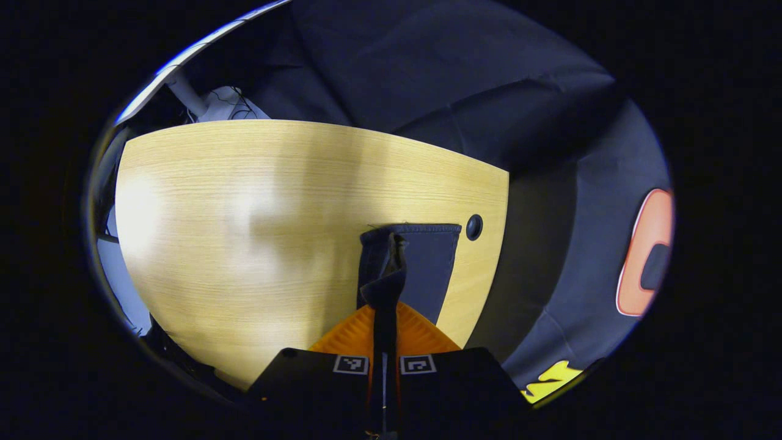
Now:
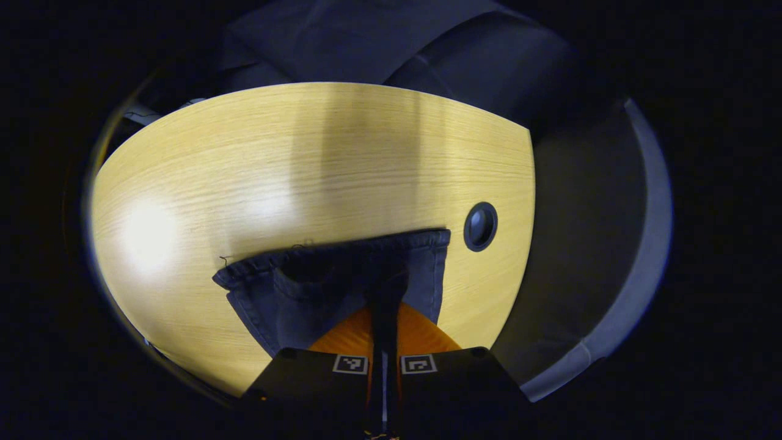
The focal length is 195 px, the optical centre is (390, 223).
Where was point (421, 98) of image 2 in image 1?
[459, 155]
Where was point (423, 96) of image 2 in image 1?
[460, 154]
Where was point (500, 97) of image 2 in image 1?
[499, 145]
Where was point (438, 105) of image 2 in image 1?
[466, 160]
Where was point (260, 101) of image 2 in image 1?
[385, 141]
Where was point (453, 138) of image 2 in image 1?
[470, 180]
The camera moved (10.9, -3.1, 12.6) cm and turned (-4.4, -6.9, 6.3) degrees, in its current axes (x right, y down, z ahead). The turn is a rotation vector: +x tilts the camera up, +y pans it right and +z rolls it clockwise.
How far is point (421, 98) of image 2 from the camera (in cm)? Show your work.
Same point in image 1: (459, 155)
Lens distortion: too large to triangulate
Depth by eye ≈ 15.5 cm
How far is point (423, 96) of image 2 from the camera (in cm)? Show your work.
Same point in image 1: (460, 154)
Lens distortion: too large to triangulate
Depth by eye ≈ 15.6 cm
